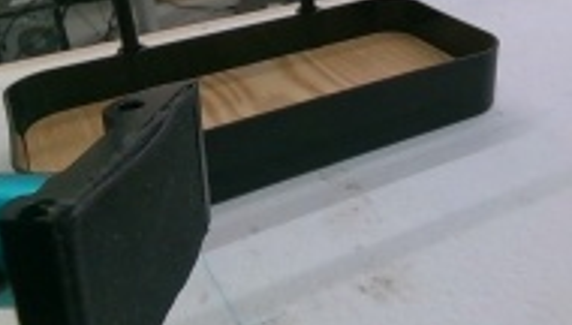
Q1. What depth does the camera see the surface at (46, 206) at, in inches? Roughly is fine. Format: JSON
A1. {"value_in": 3}

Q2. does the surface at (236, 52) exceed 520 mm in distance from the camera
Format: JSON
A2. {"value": false}

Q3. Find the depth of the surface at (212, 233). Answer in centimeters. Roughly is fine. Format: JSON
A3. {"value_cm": 24}

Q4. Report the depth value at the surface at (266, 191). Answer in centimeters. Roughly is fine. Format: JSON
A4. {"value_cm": 26}

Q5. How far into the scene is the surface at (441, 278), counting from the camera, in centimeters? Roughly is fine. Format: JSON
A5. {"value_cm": 20}

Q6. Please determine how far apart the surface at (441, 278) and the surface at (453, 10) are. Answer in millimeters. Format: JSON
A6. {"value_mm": 250}

